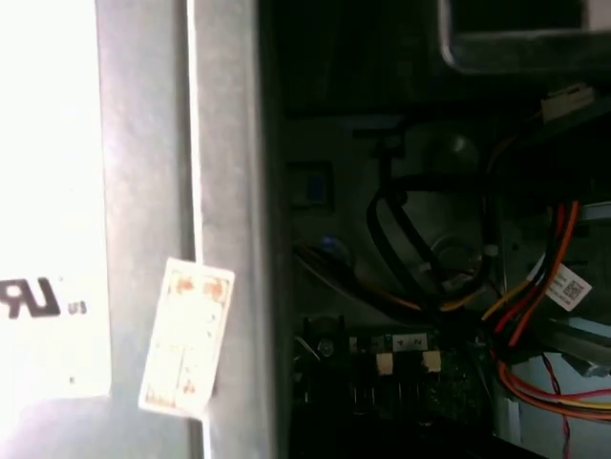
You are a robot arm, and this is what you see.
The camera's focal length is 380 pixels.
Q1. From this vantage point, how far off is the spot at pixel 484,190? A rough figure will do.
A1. Its depth is about 0.12 metres.

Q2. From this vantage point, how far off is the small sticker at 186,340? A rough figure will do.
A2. Its depth is about 0.04 metres.

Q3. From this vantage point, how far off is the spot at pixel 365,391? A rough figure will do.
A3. Its depth is about 0.17 metres.

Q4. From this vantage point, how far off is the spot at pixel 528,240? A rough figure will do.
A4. Its depth is about 0.19 metres.

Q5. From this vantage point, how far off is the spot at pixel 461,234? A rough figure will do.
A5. Its depth is about 0.19 metres.

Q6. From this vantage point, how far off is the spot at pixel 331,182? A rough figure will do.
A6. Its depth is about 0.19 metres.

